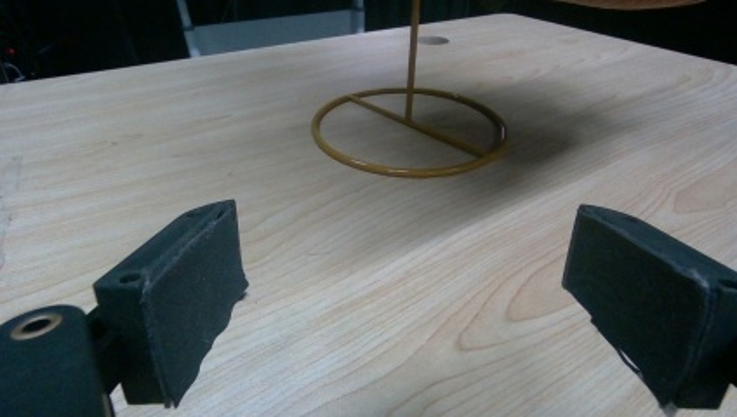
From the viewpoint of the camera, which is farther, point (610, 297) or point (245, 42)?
point (245, 42)

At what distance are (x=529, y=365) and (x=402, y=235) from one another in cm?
9.0

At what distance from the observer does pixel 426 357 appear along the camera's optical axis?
151 mm

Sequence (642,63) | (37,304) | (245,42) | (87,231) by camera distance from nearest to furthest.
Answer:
(37,304) < (87,231) < (642,63) < (245,42)

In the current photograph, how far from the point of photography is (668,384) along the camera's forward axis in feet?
0.218

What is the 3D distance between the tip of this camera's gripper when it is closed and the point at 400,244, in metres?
0.091

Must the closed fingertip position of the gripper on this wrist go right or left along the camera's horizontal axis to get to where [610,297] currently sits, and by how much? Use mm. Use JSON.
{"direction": "right", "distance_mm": 42}

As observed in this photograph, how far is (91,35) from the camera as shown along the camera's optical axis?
4.522ft

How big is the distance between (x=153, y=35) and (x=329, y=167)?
1508 millimetres

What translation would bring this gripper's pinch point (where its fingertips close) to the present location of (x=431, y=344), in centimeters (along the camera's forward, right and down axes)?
(4.2, 1.6, 4.9)

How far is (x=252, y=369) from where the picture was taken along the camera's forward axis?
0.483 feet

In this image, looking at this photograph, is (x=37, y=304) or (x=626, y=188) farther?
(x=626, y=188)

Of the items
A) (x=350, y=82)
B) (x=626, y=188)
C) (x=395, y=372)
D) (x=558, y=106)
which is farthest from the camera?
(x=350, y=82)

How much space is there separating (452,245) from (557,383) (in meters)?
0.081

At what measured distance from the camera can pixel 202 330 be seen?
7.6 centimetres

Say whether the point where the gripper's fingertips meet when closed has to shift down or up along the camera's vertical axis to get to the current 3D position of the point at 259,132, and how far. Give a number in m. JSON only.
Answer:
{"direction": "up", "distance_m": 0.070}

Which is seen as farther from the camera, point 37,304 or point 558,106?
point 558,106

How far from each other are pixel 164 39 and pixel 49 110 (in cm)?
131.2

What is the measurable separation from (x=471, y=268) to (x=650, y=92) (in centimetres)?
34.0

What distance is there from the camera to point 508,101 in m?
0.362

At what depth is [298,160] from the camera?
274mm

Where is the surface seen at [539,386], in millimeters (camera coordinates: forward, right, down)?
(140, 64, 66)

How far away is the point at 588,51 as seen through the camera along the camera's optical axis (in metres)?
0.503

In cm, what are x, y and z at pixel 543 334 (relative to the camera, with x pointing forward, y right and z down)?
(15.8, 7.3, 5.3)

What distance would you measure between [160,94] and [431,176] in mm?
296

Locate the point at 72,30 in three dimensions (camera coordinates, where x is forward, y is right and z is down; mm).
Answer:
(1394, -1104, -666)

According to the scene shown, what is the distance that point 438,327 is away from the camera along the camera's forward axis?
6.37 inches
